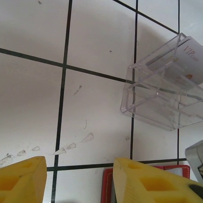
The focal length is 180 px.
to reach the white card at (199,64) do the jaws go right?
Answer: Yes
